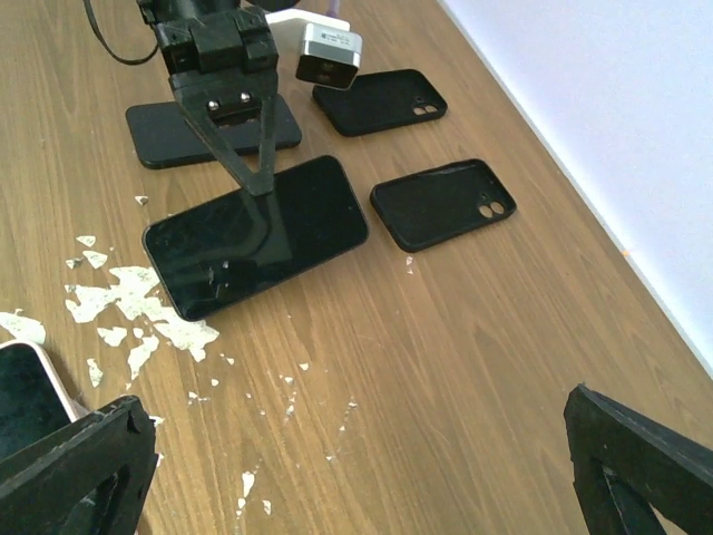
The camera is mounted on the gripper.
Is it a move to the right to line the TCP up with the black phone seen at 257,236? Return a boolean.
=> False
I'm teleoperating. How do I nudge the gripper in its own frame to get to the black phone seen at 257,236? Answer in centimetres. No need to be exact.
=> Left 7 cm, down 4 cm and forward 21 cm.
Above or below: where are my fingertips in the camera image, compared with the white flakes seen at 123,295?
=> Below.
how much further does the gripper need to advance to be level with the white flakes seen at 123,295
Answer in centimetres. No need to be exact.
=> 20 cm.
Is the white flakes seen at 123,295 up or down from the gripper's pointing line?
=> Down.
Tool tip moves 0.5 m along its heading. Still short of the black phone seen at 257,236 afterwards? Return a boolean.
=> False
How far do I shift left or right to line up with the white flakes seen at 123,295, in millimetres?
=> Left 167 mm.
